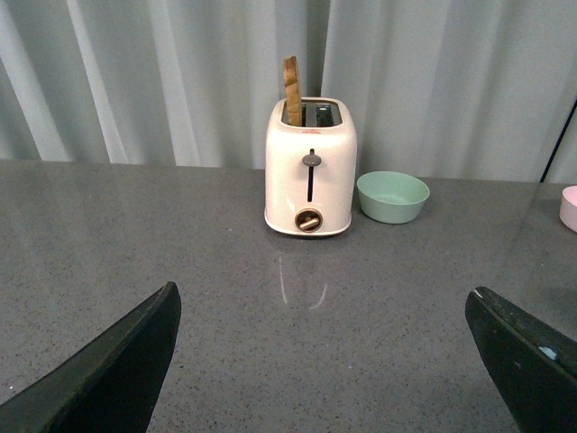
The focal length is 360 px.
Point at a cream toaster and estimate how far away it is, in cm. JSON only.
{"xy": [311, 158], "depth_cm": 46.3}
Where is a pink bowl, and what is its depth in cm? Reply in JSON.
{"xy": [568, 214], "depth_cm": 59.4}
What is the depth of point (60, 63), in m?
0.697
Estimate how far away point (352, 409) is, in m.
0.324
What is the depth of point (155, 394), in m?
0.088
